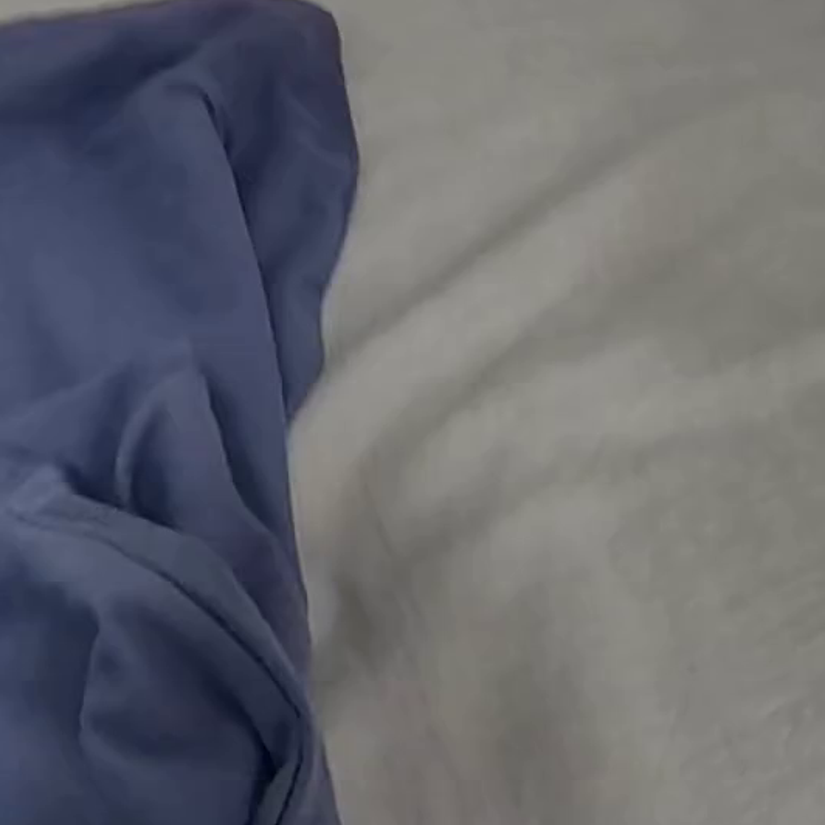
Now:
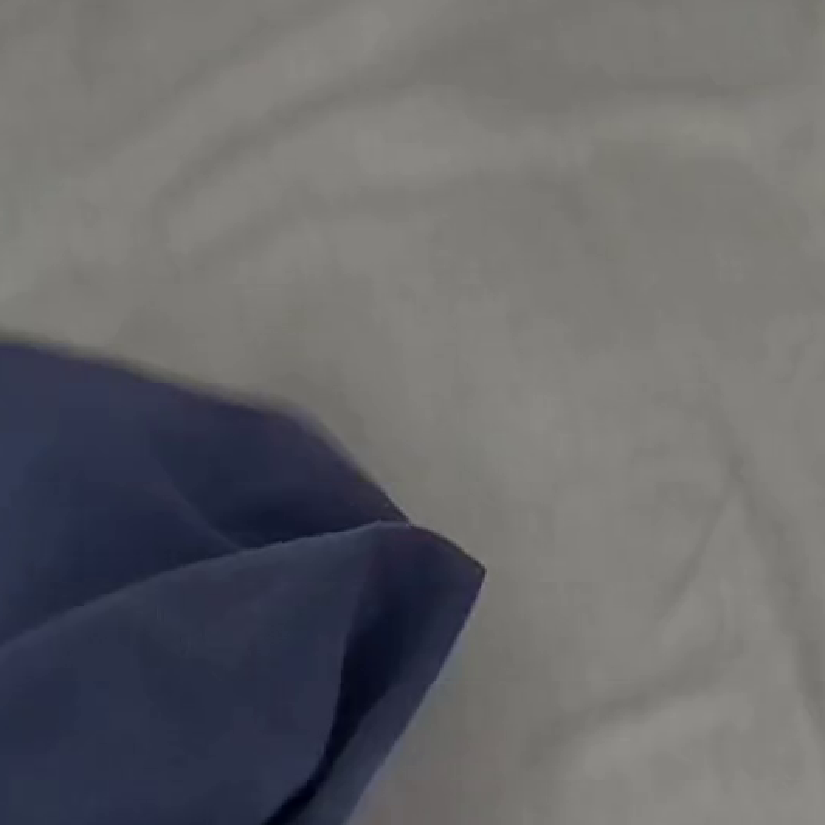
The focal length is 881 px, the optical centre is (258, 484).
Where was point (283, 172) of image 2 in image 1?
[490, 437]
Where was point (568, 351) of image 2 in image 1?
[785, 639]
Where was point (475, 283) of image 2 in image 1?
[693, 566]
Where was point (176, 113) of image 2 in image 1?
[369, 361]
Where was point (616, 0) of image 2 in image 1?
[793, 199]
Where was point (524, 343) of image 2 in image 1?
[744, 634]
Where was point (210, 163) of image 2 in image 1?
[412, 425]
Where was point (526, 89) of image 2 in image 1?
[722, 320]
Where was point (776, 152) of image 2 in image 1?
out of view
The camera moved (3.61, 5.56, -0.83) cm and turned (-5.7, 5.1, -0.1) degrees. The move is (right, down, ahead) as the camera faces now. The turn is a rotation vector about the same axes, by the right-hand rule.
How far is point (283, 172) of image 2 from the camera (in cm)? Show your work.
Same point in image 1: (490, 437)
Lens distortion: too large to triangulate
Estimated depth: about 25.1 cm
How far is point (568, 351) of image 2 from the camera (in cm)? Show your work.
Same point in image 1: (785, 639)
Lens distortion: too large to triangulate
Estimated depth: about 22.5 cm
